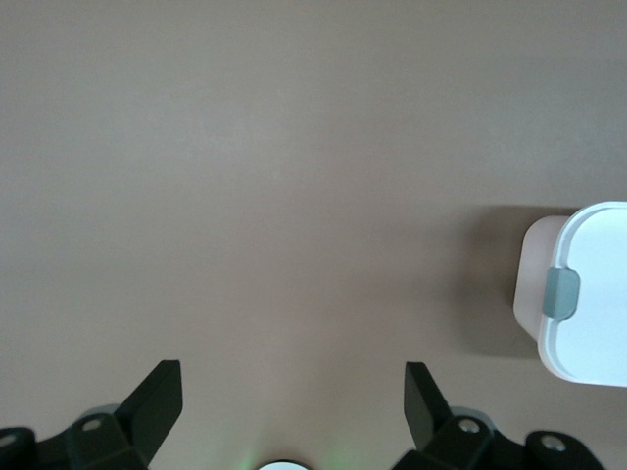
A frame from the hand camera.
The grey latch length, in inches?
About 2.8 inches, I think.
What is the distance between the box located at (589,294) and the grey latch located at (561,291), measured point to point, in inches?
It's about 1.5 inches.
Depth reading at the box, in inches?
The box sits about 18.8 inches away.
